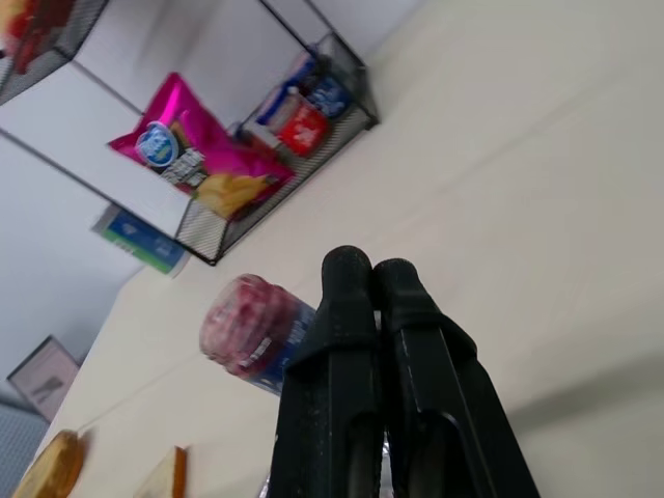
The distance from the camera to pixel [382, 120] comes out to 16.6 in.
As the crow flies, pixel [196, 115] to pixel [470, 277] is 14.4 in.
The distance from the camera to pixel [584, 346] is 6.3 in.
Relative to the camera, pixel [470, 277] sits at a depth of 8.7 in.
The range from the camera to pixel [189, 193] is 20.4 in.
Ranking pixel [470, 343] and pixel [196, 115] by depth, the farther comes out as pixel [196, 115].
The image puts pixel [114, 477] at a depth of 16.2 in.
